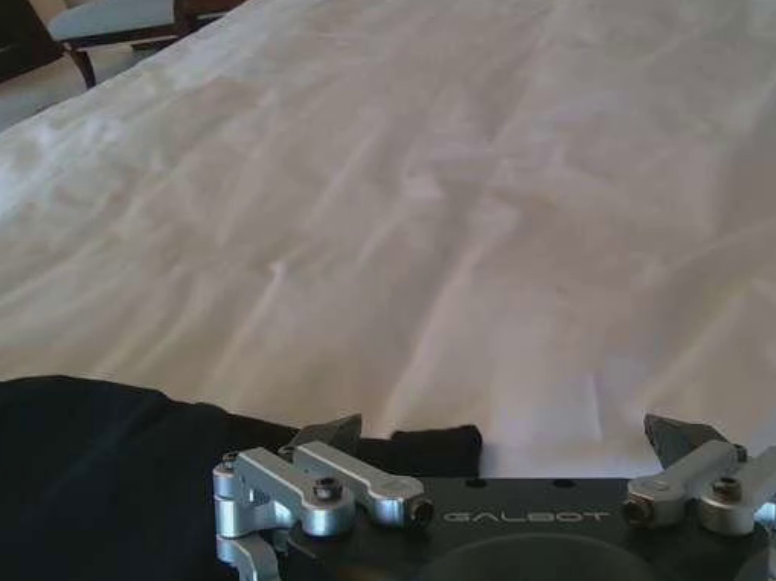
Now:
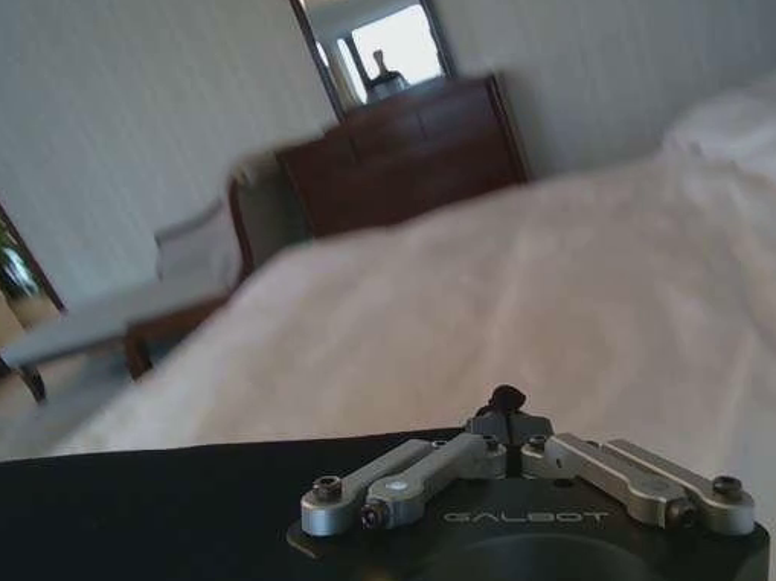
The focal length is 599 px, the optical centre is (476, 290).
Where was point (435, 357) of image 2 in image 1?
[494, 20]
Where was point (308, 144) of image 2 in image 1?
out of view
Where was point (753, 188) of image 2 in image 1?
out of view
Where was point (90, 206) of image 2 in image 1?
out of view
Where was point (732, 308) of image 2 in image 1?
out of view
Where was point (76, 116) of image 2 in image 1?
out of view
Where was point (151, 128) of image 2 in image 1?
out of view
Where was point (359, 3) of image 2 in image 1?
out of view
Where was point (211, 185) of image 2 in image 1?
out of view
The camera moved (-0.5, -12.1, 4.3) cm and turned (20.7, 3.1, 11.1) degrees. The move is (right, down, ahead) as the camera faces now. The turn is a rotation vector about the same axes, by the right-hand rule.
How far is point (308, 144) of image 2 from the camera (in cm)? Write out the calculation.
Match in image 1: out of view, so can't triangulate
Depth by eye ≈ 291.4 cm
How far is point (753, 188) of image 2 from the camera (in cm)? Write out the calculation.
Match in image 1: out of view, so can't triangulate
Depth by eye ≈ 82.9 cm
